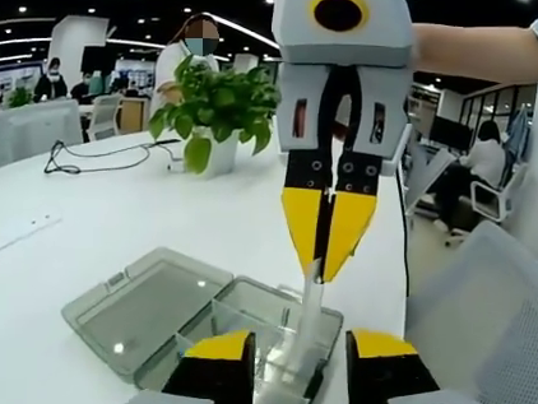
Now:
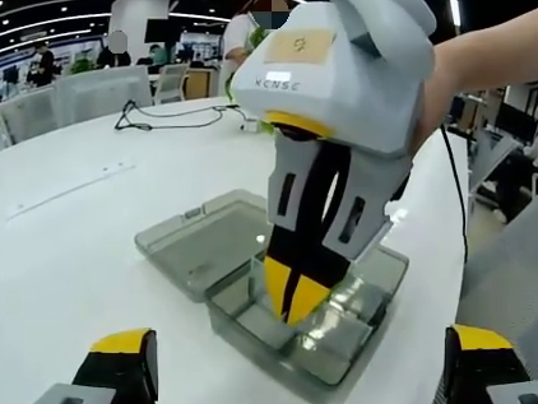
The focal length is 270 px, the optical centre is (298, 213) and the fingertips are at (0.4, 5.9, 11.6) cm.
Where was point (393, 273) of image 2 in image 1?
[328, 331]
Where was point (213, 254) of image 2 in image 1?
[140, 326]
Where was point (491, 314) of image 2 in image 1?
[438, 350]
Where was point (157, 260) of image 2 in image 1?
[85, 335]
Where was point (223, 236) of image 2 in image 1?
[149, 304]
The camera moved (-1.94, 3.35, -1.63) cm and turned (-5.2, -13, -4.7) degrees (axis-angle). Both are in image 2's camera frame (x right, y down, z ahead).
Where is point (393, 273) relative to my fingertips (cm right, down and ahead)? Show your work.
Same point in image 1: (328, 331)
Lens distortion: too large to triangulate
Depth ≈ 25.4 cm
Right of the camera ≈ 9.5 cm
Down from the camera ≈ 6.0 cm
Offset = (right, down, depth) - fingertips = (9.5, 6.0, 25.4) - (0.4, 5.9, 11.6) = (9.1, 0.1, 13.8) cm
Between the fingers? no
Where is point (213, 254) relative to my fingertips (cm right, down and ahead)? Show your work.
Same point in image 1: (140, 326)
Lens distortion: too large to triangulate
Depth ≈ 24.7 cm
Right of the camera ≈ -8.1 cm
Down from the camera ≈ 3.9 cm
Offset = (right, down, depth) - fingertips = (-8.1, 3.9, 24.7) - (0.4, 5.9, 11.6) = (-8.5, -2.0, 13.1) cm
Between the fingers? no
